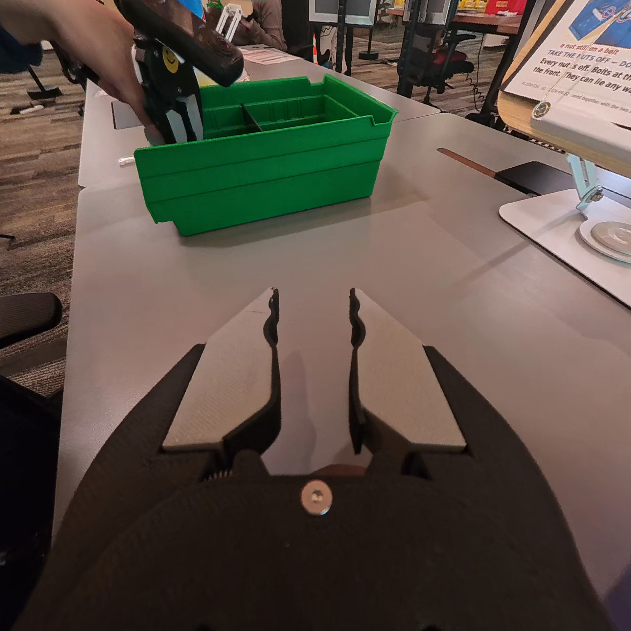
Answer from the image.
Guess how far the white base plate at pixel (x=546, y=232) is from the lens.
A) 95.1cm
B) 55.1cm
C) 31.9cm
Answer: C) 31.9cm
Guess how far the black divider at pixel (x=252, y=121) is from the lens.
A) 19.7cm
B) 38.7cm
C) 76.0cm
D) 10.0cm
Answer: B) 38.7cm
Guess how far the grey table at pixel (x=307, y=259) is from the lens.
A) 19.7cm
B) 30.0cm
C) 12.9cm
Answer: B) 30.0cm
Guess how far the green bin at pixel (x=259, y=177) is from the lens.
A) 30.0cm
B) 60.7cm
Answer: A) 30.0cm
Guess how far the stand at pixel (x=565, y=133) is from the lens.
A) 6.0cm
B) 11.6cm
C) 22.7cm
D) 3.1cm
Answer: C) 22.7cm
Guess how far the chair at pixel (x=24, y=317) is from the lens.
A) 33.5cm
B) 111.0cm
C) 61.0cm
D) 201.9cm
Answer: A) 33.5cm
